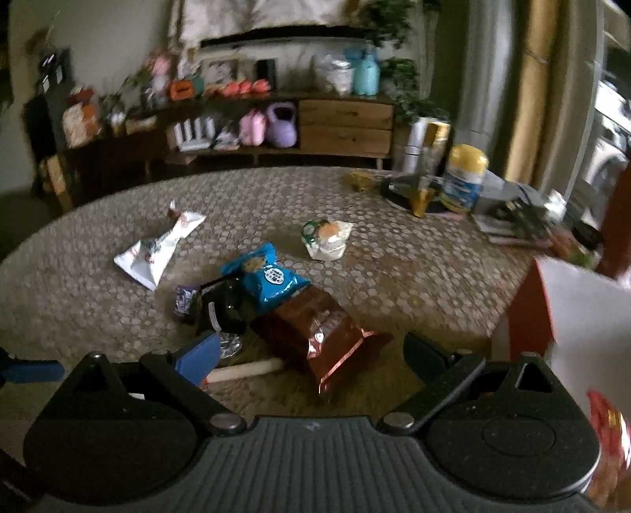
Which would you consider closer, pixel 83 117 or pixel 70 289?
pixel 70 289

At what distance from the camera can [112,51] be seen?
1.397 meters

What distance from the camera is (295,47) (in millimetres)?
1460

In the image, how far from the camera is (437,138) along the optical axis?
14.77 inches

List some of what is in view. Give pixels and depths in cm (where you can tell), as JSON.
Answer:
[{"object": "red snack", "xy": [612, 434]}, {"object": "red box", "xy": [525, 315], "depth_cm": 19.1}, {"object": "brown foil bag", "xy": [315, 335], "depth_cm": 23.2}, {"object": "blue packet", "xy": [268, 281], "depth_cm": 29.3}]

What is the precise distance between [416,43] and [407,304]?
1605mm

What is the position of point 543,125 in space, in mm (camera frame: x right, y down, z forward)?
(1171, -702, 1031)

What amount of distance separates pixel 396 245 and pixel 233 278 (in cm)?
21.7

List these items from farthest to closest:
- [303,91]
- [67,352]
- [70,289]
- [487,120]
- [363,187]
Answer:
1. [303,91]
2. [487,120]
3. [363,187]
4. [70,289]
5. [67,352]

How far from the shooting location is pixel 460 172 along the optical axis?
1.319 ft

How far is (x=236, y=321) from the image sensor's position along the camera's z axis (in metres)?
0.256

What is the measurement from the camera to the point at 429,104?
52.53 inches

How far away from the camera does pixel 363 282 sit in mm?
333

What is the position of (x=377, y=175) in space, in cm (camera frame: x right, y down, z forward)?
(12.7, -17.5, 55.7)

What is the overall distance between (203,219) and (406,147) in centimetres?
141.6

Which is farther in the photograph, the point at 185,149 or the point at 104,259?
the point at 185,149

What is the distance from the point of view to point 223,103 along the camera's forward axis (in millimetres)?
1540

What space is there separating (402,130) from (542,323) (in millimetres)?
1528
